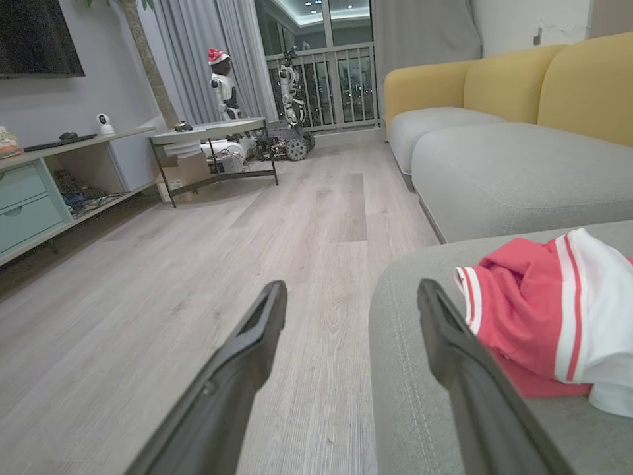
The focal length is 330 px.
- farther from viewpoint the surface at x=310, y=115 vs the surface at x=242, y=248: the surface at x=310, y=115
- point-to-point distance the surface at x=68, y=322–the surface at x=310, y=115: 3.41 metres
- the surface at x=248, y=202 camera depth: 2.24 metres
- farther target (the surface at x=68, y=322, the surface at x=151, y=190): the surface at x=151, y=190
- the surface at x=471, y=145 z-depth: 1.15 metres
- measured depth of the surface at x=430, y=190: 1.28 metres
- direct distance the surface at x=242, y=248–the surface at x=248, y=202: 0.75 metres
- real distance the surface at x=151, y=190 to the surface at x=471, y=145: 2.56 metres
